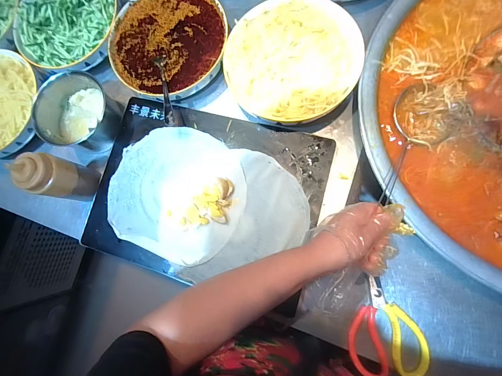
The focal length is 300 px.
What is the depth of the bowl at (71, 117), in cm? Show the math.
Endpoints: (32, 111), (123, 111)
True span ~ 16.9 cm
Apparent span = 123 - 32 = 91 px
Depth = focal length * true span / apparent span = 300 * 16.9 / 91 = 55.7 cm
